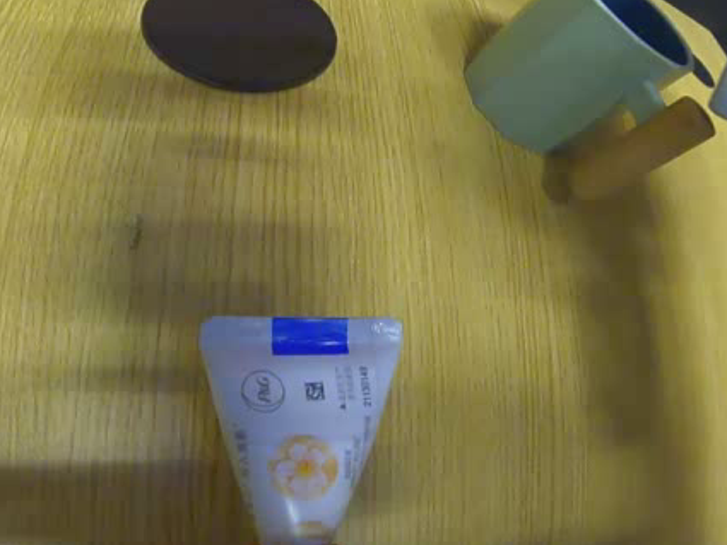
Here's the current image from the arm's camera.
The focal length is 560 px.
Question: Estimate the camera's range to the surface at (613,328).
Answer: The scene depth at the surface at (613,328) is 28.2 cm.

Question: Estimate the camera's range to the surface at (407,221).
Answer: The scene depth at the surface at (407,221) is 24.5 cm.

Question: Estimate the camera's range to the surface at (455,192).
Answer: The scene depth at the surface at (455,192) is 26.2 cm.

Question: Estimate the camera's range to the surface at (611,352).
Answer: The scene depth at the surface at (611,352) is 27.7 cm.

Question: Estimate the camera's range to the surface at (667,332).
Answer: The scene depth at the surface at (667,332) is 30.4 cm.

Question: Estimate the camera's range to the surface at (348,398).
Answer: The scene depth at the surface at (348,398) is 10.5 cm.

